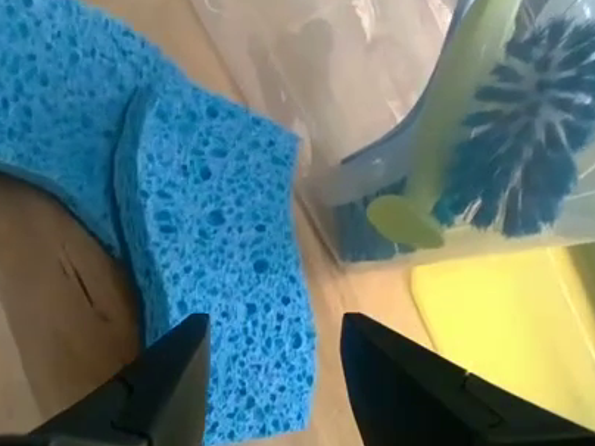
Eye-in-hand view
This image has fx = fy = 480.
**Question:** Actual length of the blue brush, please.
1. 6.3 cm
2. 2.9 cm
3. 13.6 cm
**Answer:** 1

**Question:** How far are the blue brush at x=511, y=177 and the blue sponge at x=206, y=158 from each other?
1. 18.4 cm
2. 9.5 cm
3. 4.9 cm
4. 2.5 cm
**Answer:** 2

